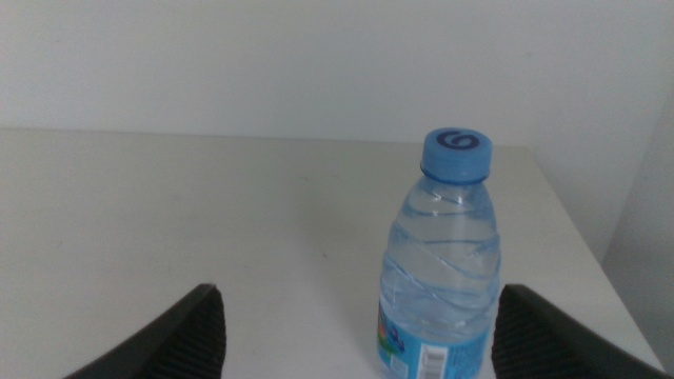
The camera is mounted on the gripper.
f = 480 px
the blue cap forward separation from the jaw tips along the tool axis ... 9.8 cm.
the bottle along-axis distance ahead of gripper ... 10.1 cm.
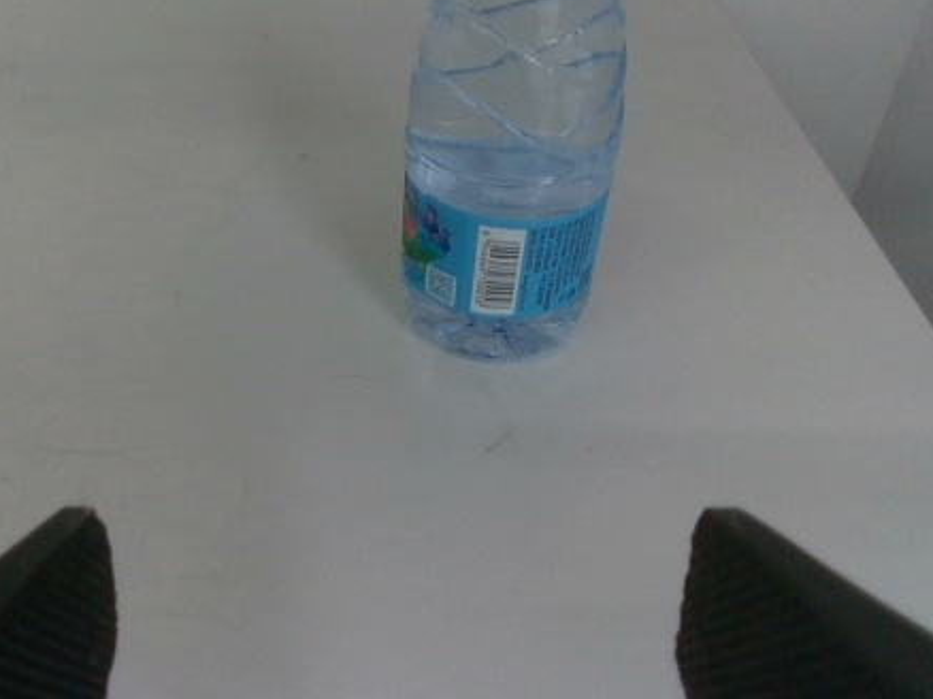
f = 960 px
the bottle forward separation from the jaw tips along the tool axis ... 15.9 cm.
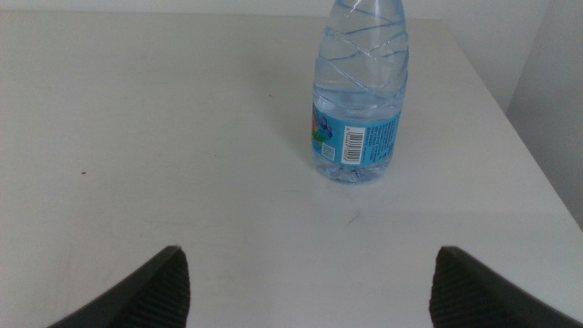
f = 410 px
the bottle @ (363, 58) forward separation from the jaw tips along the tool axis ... 15.6 cm.
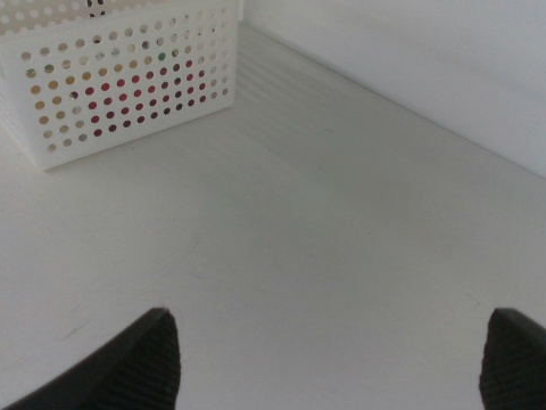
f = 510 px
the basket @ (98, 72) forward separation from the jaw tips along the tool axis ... 40.0 cm.
